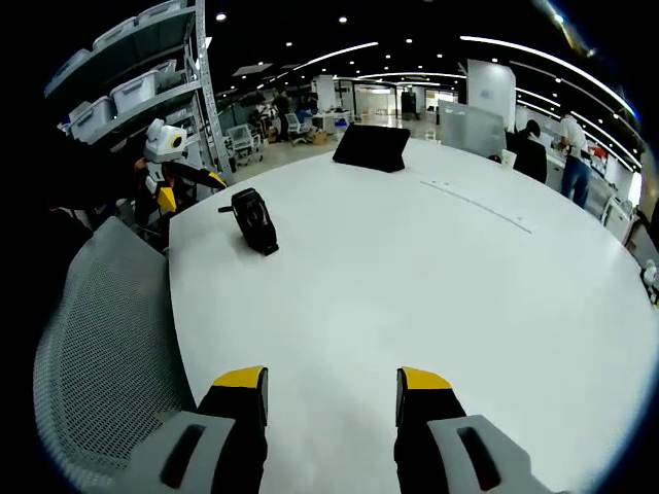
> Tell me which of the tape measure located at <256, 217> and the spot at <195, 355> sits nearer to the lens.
That's the spot at <195, 355>.
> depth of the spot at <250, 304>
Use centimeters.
Somewhere near 24.5 cm.
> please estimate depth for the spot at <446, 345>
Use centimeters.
That's 17.5 cm.
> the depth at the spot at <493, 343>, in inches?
Roughly 6.3 in from the viewpoint.
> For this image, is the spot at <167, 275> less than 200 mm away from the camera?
no
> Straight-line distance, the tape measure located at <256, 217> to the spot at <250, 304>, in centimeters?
Approximately 13.8 cm.
